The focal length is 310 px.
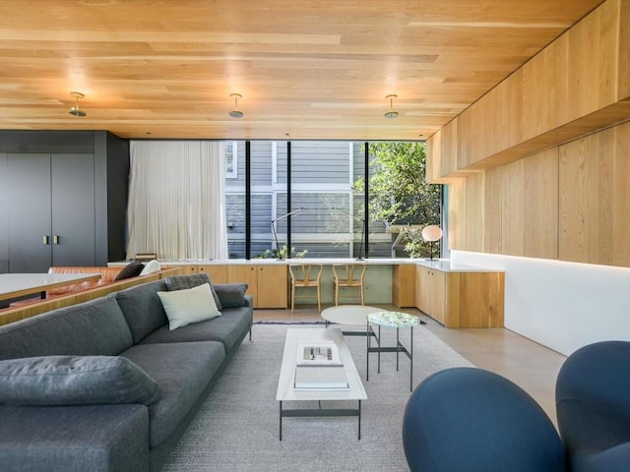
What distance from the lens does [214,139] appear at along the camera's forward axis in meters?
5.12

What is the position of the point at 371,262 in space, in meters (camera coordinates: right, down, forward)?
(0.91, 0.42, 5.06)

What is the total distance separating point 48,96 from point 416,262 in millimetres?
5230

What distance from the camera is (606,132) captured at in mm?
2361

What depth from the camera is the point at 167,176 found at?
5242 millimetres

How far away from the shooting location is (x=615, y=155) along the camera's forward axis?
90.4 inches

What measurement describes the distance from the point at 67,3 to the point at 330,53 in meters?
1.82

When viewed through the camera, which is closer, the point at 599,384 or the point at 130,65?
the point at 599,384

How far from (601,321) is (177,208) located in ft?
18.2

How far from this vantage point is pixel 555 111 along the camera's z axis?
2410mm

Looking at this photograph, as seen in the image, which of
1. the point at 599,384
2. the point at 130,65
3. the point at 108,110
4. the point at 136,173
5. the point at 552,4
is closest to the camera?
the point at 599,384

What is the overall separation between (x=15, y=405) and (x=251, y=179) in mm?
4557

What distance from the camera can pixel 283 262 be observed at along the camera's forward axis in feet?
16.6

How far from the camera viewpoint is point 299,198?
219 inches

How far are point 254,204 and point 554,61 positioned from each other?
14.2 ft

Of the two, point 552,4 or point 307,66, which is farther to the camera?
point 307,66

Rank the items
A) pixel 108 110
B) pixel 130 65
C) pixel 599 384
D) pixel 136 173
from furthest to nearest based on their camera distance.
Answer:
pixel 136 173 → pixel 108 110 → pixel 130 65 → pixel 599 384

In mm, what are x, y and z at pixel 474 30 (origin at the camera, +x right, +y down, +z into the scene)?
(1163, -1493, 2281)

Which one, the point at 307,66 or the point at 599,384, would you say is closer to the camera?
the point at 599,384

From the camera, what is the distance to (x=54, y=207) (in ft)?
15.1

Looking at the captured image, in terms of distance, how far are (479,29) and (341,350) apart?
8.40ft

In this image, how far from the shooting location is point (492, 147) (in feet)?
10.6

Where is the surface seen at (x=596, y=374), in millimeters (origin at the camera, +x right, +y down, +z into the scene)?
(1197, 589, 1336)
